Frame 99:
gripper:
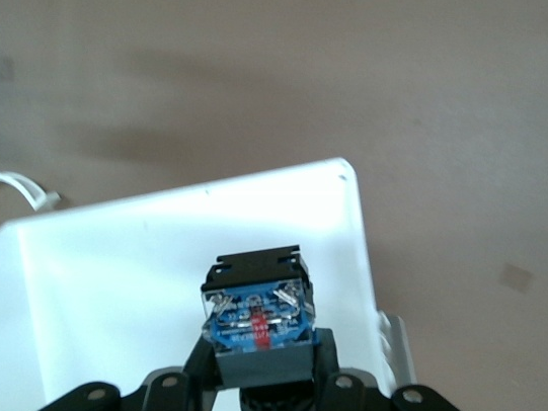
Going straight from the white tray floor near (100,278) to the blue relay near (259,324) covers 8 in.
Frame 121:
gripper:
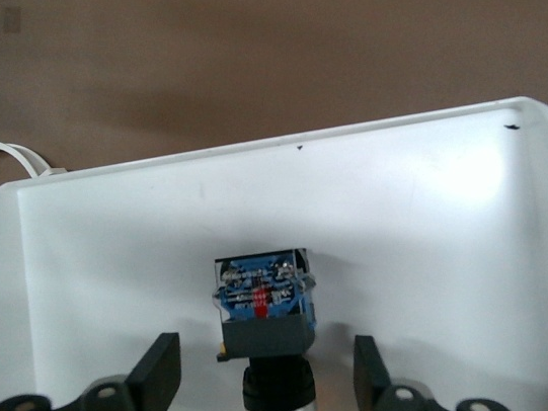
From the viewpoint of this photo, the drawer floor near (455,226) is 6 in away.
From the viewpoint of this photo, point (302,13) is 15 in away.
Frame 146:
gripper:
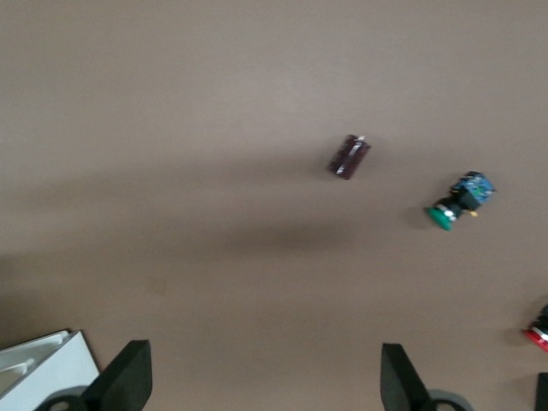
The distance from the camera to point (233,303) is 22 in.
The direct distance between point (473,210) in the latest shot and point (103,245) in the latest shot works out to 19 in.
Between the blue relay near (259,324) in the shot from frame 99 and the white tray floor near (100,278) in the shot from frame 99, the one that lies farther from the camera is the white tray floor.
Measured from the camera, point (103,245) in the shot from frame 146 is 22 in away.
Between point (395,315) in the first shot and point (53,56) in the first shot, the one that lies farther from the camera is point (53,56) in the first shot.
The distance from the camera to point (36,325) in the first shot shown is 12 in.
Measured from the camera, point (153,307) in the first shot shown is 11 in away.
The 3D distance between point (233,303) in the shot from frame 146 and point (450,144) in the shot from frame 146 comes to 14 in.
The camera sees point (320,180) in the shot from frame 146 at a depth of 20 in.
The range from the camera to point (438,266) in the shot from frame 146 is 21 in.
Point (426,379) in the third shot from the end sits 17 in from the camera.
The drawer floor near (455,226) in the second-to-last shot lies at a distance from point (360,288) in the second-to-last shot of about 2 in.
